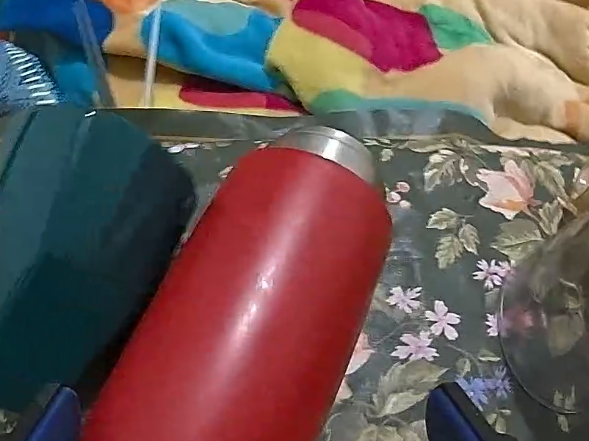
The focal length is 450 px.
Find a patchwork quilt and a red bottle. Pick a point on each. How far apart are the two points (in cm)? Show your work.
Patchwork quilt: pixel (291, 8), depth ≈ 36.9 cm
Red bottle: pixel (201, 428), depth ≈ 9.7 cm
Difference in the image plane ≈ 27.8 cm
Depth difference = 36.9 − 9.7 = 27.2 cm
Straight-line distance = √(difference in the image plane² + depth difference²) = √(27.8² + 27.2²) = 38.9 cm
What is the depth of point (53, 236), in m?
0.111
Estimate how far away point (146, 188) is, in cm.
12.6
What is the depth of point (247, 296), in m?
0.111
